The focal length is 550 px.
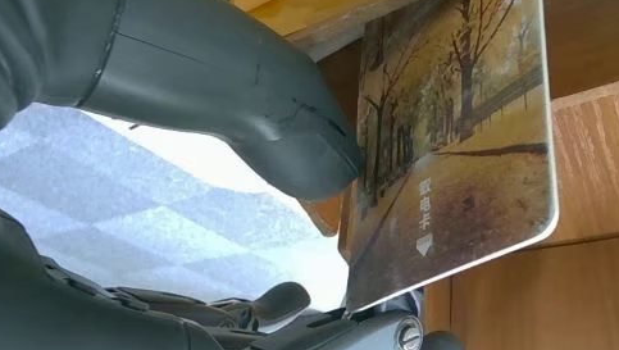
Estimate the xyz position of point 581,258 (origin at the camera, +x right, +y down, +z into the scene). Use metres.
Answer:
(0.105, 0.032, 0.201)

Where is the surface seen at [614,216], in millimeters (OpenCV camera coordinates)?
(111, 15, 189)

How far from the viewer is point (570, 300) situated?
7.71 inches

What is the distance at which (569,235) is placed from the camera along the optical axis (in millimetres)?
203

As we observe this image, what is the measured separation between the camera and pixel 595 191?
18.6 cm

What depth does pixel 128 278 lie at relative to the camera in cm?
325.8

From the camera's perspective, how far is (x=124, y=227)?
2579mm

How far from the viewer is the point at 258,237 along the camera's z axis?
2483mm

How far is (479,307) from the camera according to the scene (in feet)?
0.715

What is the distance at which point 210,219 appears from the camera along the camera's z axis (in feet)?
7.784

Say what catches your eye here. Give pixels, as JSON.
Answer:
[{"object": "key card", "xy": [460, 133]}]
